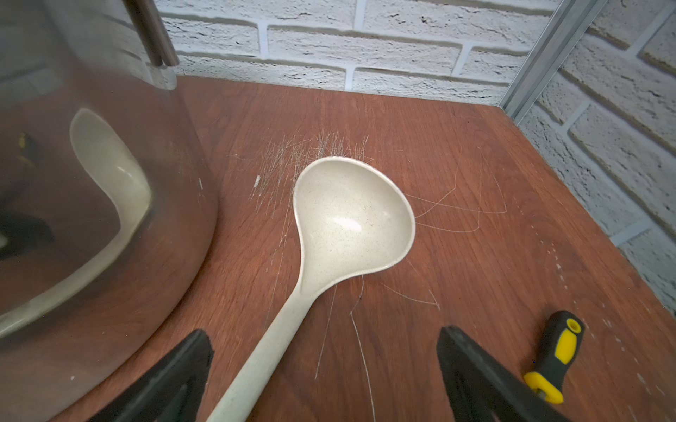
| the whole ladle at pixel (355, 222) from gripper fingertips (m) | 0.12 |
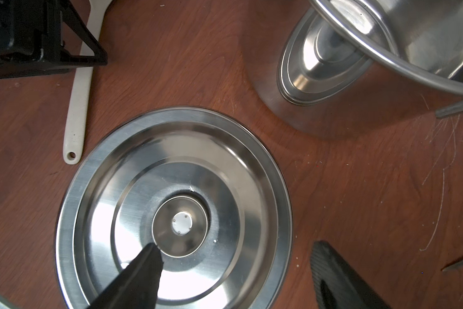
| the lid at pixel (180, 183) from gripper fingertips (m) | 0.16 |
